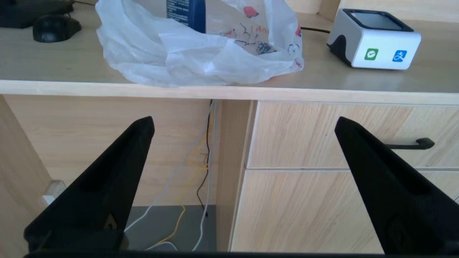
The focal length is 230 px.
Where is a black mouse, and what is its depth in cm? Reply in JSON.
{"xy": [54, 27], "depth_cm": 38.0}
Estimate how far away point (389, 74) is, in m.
0.342
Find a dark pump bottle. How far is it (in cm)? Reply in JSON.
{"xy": [185, 10], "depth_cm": 30.2}
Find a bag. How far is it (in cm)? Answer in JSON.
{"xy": [145, 56], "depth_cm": 28.1}
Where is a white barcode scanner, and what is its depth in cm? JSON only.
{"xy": [374, 41], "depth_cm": 34.0}
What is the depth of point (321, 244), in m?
0.537
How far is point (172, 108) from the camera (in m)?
0.829
